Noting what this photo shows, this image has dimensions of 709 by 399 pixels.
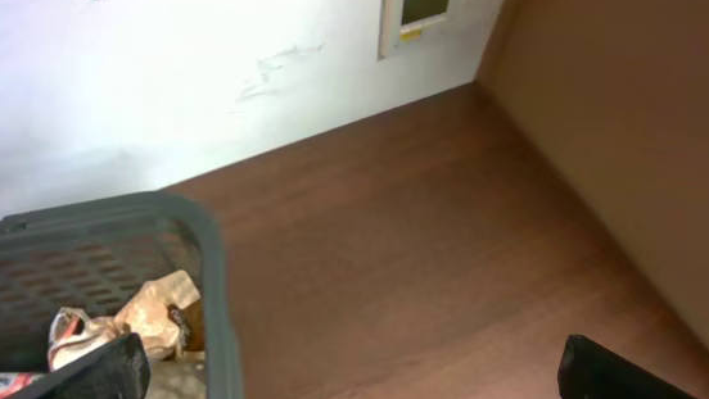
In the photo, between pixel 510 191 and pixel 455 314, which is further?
pixel 510 191

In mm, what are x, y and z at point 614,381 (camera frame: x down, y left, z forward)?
(33, -47, 75)

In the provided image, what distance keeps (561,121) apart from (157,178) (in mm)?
672

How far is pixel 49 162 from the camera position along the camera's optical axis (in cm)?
55.9

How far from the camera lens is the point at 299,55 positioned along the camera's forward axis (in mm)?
601

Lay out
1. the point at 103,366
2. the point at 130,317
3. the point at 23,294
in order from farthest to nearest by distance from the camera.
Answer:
1. the point at 130,317
2. the point at 23,294
3. the point at 103,366

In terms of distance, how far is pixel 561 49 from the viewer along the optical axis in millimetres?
649

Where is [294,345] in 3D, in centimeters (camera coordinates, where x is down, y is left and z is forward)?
(19.9, 8.1, 56.4)

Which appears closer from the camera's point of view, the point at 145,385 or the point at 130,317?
the point at 145,385

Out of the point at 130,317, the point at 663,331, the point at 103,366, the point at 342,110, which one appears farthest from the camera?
the point at 342,110

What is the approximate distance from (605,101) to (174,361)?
67.0 centimetres

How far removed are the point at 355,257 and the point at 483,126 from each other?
14.21 inches

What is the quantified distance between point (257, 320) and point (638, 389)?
56.1cm

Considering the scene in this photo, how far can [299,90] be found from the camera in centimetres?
65.8

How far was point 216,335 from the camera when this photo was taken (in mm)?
297

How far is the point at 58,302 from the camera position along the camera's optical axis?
43.2cm

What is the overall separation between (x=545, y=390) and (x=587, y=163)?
357mm

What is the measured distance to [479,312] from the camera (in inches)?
23.43

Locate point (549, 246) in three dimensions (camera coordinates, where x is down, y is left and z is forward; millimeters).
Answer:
(75, -306, 653)

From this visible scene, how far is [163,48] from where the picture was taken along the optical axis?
1.645 ft

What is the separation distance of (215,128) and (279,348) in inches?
13.43

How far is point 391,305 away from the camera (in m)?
0.60

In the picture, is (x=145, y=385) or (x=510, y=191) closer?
(x=145, y=385)
